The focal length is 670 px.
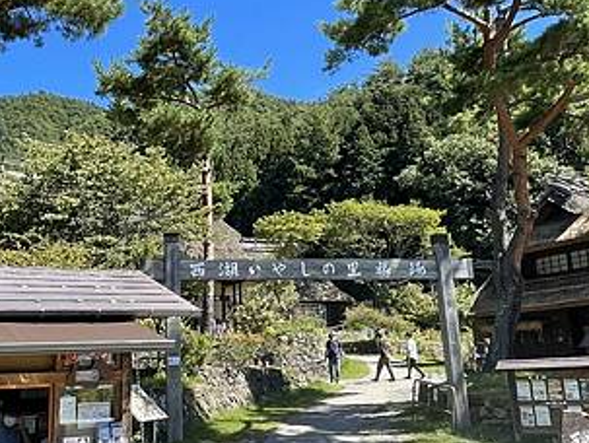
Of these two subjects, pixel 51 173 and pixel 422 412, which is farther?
pixel 51 173

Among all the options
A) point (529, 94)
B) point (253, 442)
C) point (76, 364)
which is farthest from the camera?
point (529, 94)

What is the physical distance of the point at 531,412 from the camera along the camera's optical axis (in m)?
12.2

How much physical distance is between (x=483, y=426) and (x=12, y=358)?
421 inches

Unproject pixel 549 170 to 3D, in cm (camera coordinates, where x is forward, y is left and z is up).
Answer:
(4191, -1511, 313)

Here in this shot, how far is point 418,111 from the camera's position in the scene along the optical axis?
56611mm

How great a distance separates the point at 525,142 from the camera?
16.9 metres

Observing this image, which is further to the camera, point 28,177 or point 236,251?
point 236,251

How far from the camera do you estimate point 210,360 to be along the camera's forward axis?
59.0 ft

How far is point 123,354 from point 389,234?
121 ft

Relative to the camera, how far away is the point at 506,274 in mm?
16861

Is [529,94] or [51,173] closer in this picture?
[529,94]

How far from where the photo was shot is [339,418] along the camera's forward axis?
53.7 ft

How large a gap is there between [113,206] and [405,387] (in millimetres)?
11032

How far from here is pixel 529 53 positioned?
1392 cm

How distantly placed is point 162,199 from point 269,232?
20.4 m

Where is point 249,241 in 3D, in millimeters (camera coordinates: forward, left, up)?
(42001, 2886, -1266)

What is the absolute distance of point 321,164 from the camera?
5502 cm

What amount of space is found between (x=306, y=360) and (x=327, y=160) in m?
31.8

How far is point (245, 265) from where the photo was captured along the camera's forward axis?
13540 mm

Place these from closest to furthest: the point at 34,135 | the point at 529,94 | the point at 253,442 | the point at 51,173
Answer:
the point at 253,442 → the point at 529,94 → the point at 51,173 → the point at 34,135

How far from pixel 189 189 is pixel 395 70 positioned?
48790mm

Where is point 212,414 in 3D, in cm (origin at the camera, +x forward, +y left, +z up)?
(1592, 197, -460)
